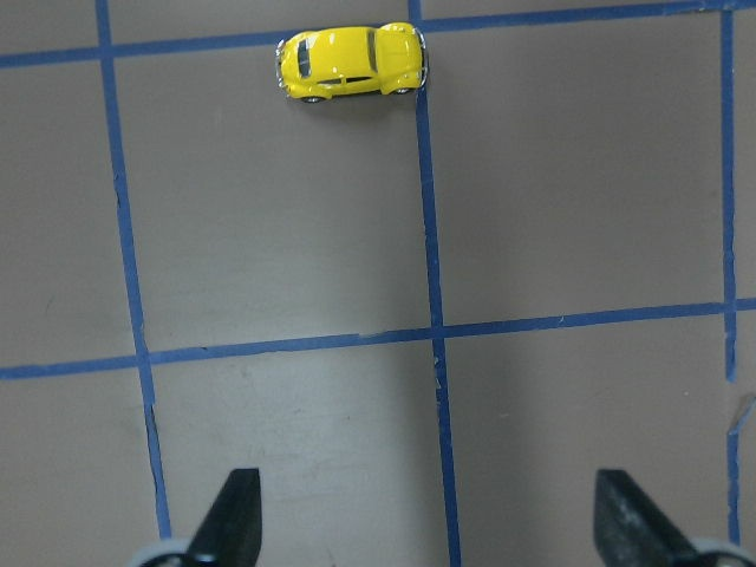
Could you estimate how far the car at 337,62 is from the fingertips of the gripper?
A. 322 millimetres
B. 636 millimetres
A
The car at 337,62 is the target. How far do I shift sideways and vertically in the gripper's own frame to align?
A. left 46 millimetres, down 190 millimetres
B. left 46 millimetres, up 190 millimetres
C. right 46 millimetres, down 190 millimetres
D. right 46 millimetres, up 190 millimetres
B
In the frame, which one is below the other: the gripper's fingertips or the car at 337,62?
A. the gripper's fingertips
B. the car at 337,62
A
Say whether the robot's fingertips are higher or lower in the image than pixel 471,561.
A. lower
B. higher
B
